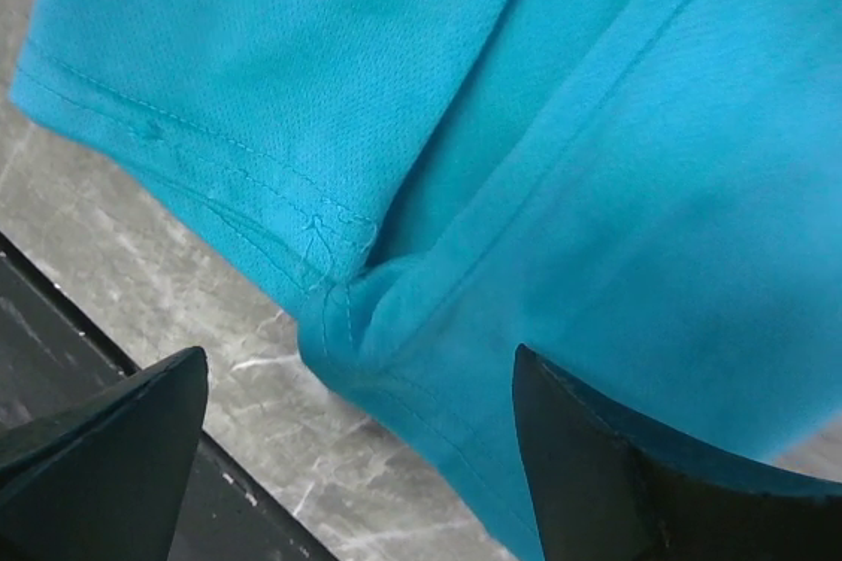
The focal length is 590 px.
lateral correction for the teal cloth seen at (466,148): right
the teal cloth forward distance from tips along the gripper's pointing direction (m): 0.037
